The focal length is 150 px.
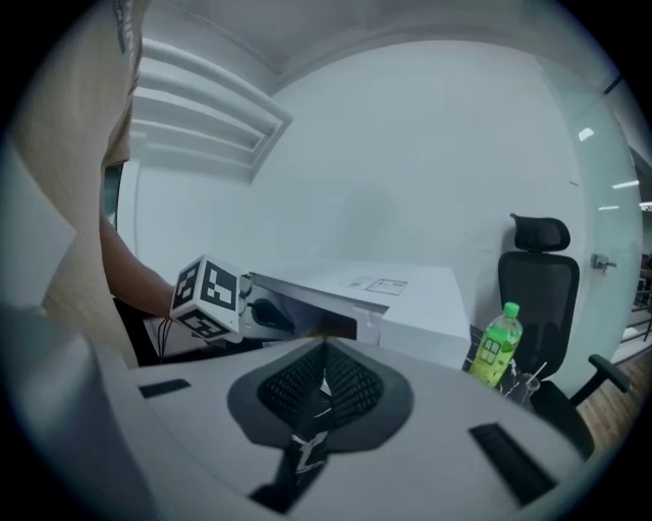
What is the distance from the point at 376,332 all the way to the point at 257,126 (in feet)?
5.09

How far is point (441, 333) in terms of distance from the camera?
3.96 inches

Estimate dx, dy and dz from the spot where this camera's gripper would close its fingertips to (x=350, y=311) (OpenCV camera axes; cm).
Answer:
(3.7, 1.5, 8.7)

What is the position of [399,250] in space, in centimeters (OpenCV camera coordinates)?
(36.3, -4.6, 73.1)

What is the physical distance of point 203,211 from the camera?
931 millimetres

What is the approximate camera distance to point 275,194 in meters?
1.10

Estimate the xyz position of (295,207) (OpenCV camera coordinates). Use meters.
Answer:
(-0.219, -0.364, 1.013)

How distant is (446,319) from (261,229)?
4.354 feet

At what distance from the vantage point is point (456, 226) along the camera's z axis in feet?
1.91

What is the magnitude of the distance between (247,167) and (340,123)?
3.029ft

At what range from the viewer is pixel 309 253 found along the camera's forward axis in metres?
1.00

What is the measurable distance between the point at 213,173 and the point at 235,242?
597 millimetres

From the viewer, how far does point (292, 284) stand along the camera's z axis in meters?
0.27

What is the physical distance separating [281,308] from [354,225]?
663 mm

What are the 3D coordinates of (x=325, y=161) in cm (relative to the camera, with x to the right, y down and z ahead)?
(-1.4, -61.6, 86.1)

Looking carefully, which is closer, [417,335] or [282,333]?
[417,335]

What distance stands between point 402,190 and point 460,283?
21.10 inches

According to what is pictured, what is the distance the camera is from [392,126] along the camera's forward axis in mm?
641

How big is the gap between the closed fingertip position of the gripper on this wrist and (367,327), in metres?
0.10

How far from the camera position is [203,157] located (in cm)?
86.0

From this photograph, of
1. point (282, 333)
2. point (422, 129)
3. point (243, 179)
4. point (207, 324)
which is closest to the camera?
point (207, 324)

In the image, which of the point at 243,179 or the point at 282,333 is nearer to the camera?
the point at 282,333

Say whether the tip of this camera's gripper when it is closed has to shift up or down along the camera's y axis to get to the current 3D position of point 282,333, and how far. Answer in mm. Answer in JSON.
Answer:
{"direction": "down", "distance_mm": 76}

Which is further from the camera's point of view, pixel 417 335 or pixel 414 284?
pixel 414 284

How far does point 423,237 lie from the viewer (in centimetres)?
66.8

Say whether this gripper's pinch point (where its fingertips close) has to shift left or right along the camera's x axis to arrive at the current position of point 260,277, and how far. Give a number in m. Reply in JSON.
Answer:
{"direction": "left", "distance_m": 0.151}

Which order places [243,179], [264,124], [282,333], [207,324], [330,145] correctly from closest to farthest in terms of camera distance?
[207,324] < [282,333] < [330,145] < [264,124] < [243,179]
